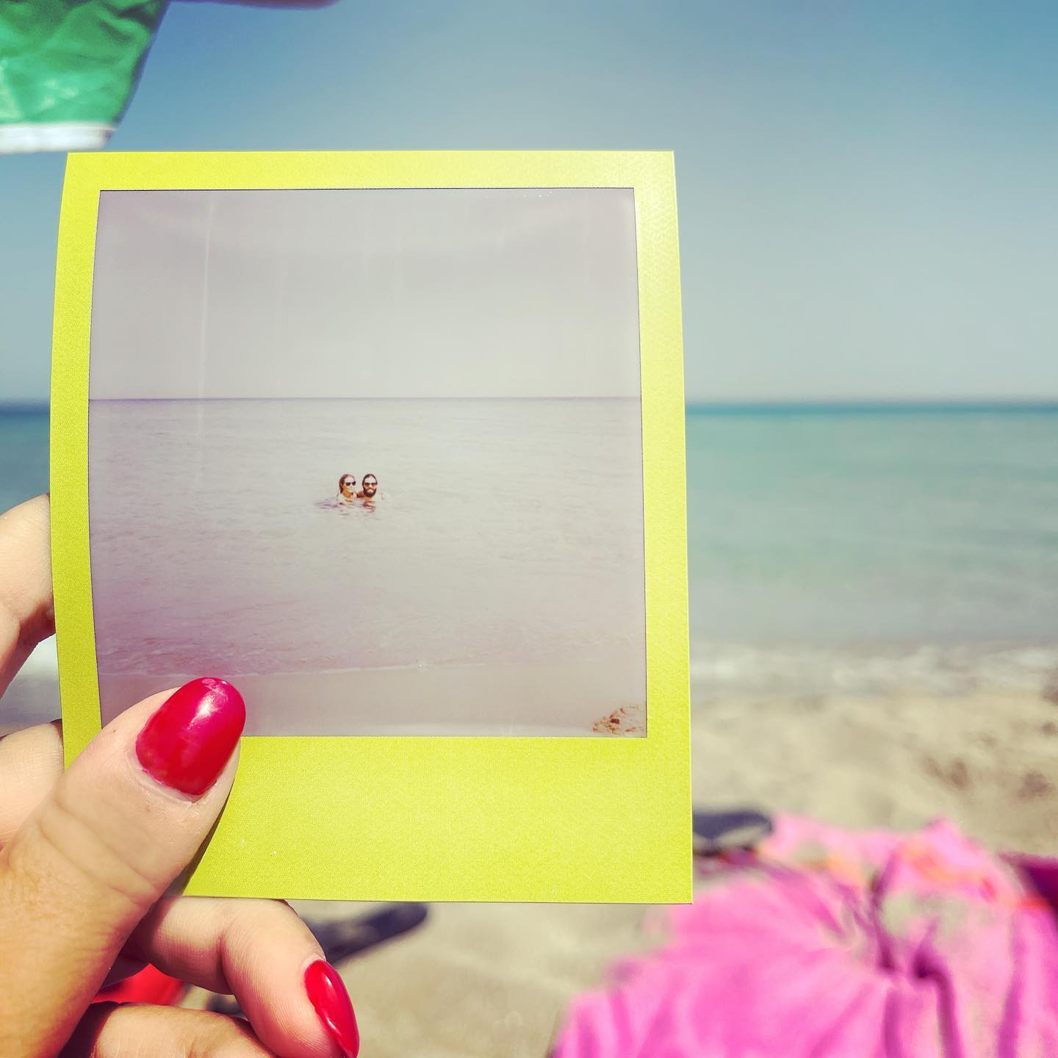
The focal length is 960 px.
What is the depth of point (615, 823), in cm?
13.7
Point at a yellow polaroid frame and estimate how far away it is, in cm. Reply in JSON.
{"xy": [421, 781], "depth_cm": 13.7}
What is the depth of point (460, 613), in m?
0.14
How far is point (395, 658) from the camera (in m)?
0.14
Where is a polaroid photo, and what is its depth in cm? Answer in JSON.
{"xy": [385, 507], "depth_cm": 13.4}
